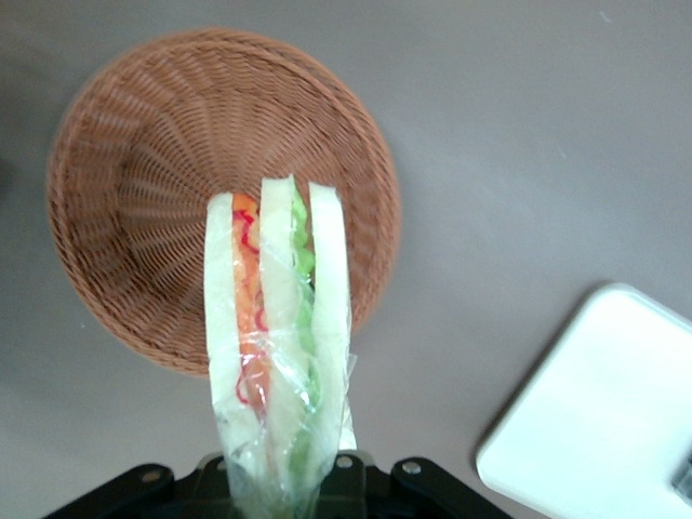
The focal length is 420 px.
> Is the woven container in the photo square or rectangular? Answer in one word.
Neither
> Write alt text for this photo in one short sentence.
A black gripper holds a sandwich in clear wrapping over a brown wicker basket on a grey surface.
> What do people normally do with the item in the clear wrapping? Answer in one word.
Eat
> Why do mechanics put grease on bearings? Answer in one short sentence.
Grease reduces friction and wear between the moving parts.
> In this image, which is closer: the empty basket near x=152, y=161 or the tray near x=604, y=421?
the empty basket
